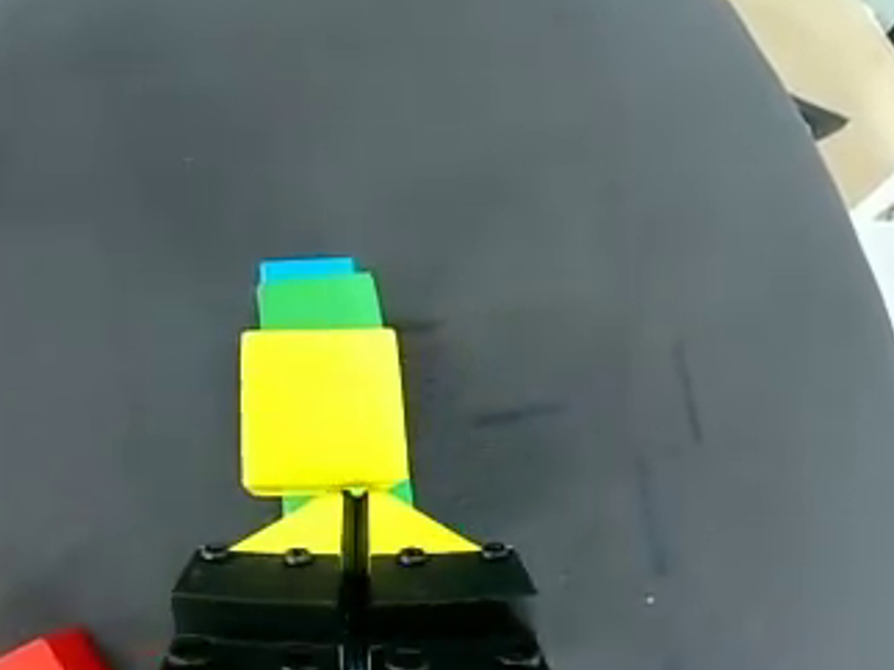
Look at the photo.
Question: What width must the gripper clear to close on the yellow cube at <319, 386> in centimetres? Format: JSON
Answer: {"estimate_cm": 2.9}

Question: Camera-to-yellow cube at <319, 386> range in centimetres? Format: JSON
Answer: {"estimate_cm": 10.5}

